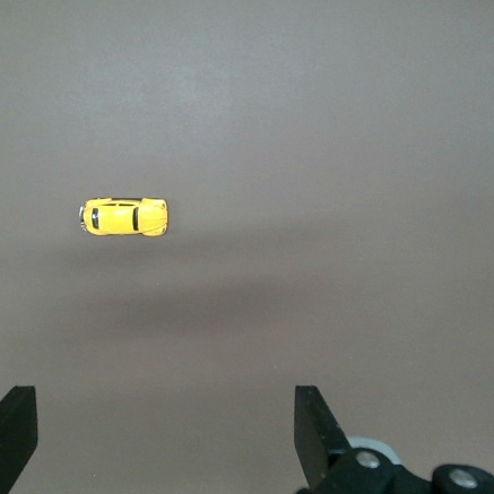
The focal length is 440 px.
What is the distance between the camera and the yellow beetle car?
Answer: About 0.537 meters.
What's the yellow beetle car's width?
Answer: About 0.045 meters.
